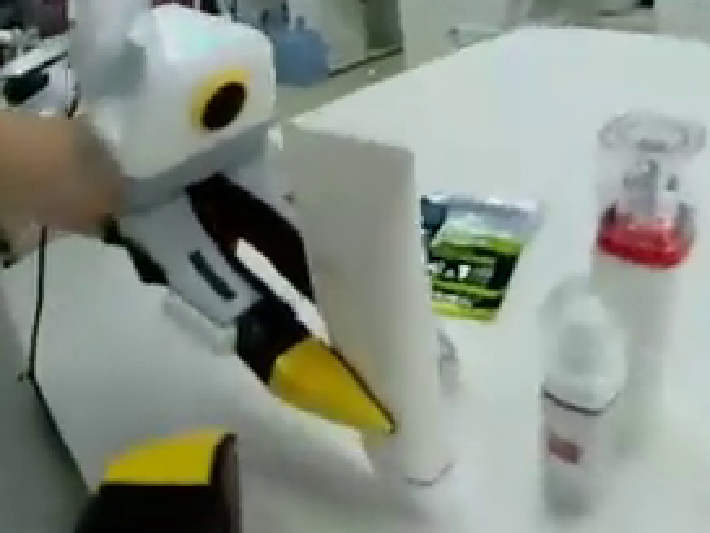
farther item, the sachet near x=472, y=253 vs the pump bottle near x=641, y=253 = the sachet
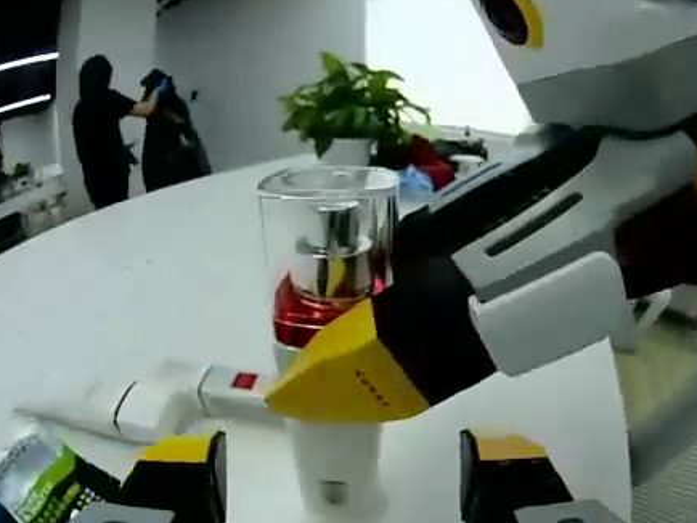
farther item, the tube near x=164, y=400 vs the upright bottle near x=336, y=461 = the tube
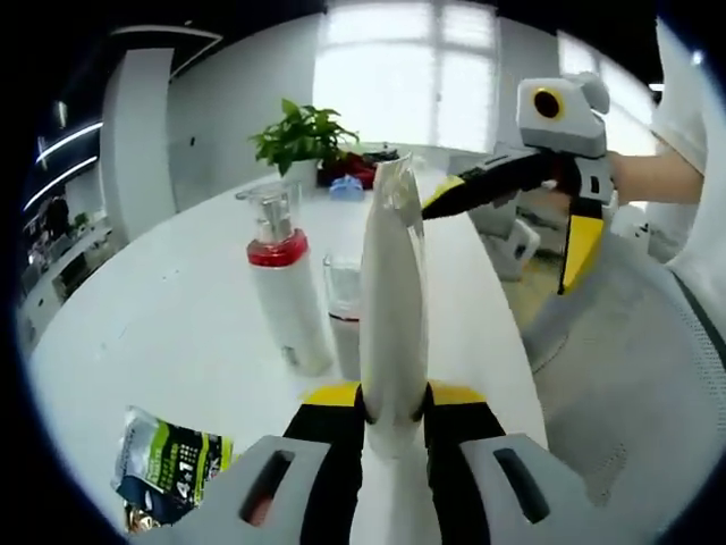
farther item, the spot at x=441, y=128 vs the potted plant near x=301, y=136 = the spot at x=441, y=128
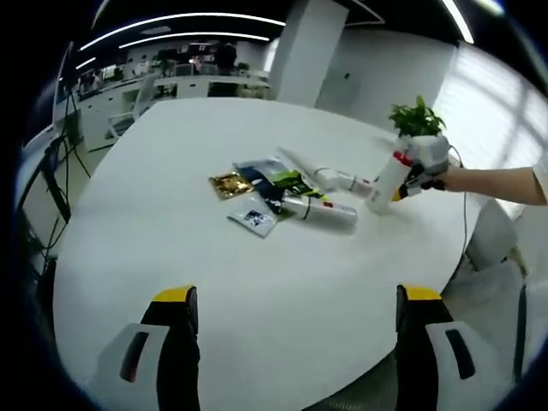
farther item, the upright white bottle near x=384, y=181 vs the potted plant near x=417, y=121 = the potted plant
